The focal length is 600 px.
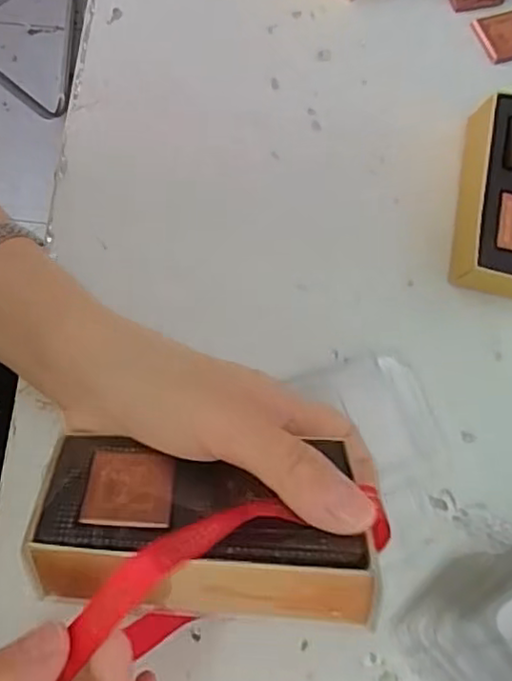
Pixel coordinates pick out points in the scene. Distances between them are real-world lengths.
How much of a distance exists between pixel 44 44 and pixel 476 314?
1.110 m

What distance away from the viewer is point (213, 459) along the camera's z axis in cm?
22.8

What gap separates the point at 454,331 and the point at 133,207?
0.648ft

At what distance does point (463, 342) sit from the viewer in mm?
379

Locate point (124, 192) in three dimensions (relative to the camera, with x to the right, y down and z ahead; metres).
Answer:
(-0.084, -0.094, 0.356)

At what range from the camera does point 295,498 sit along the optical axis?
215mm

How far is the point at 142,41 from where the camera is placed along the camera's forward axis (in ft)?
1.223

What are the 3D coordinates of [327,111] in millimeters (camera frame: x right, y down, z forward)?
(40, -150, 390)

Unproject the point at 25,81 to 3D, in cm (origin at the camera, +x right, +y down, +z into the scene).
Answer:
(-47.3, -53.8, 109.8)

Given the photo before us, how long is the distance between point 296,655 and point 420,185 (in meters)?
0.267

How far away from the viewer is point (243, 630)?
32.2 cm

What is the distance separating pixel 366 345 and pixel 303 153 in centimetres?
12.3

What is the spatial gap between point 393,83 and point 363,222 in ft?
0.327

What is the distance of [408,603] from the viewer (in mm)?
337

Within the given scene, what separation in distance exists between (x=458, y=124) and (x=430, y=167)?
32 mm

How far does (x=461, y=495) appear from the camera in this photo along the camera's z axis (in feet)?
1.185

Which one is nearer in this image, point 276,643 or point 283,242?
point 276,643

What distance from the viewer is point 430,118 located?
396 mm

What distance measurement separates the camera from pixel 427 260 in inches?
14.98
